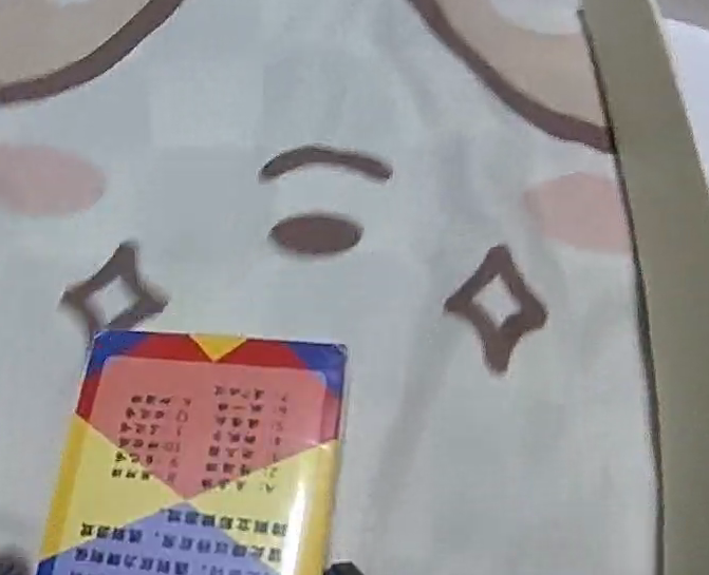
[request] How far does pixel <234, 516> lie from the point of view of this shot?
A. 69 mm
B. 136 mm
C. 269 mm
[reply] B
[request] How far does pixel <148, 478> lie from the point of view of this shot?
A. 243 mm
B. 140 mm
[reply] B
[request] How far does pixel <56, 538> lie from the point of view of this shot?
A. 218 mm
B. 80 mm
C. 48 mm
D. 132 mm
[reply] D
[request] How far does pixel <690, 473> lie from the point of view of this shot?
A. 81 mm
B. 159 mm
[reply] B
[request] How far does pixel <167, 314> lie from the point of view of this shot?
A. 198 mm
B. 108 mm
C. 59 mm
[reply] A
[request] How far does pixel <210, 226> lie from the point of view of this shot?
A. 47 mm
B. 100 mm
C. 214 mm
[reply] C
